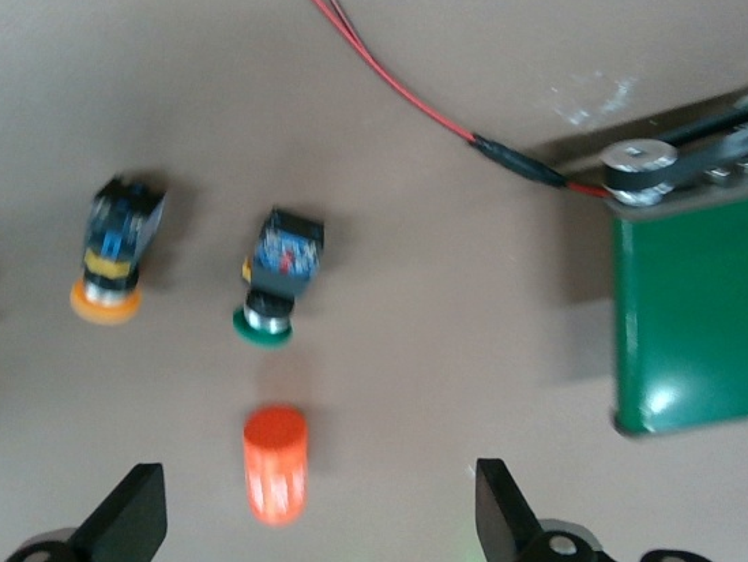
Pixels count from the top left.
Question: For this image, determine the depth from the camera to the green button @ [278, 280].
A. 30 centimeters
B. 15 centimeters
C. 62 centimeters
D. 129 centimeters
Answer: A.

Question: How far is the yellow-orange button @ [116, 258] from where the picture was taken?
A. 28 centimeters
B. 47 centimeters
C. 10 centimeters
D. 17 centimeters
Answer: A.

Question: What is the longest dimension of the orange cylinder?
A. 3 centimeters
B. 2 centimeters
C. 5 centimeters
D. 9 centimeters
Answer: D.

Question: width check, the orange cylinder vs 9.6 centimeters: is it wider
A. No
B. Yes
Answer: A.

